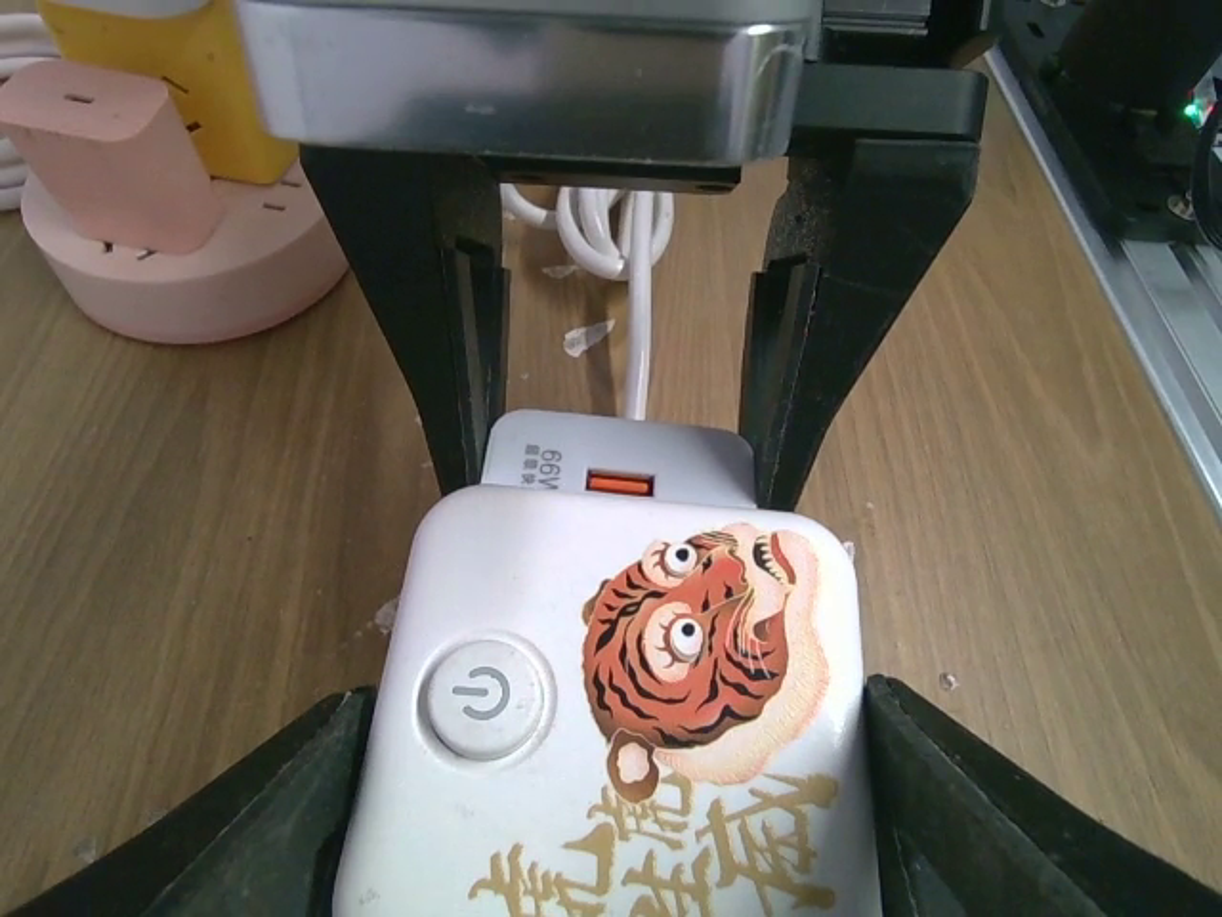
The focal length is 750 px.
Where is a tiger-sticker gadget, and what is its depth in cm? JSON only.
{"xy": [701, 660], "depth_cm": 8.5}
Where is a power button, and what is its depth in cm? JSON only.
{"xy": [485, 698], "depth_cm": 8.1}
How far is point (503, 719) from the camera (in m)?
0.080
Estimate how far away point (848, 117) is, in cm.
9.8
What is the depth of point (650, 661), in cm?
8.5
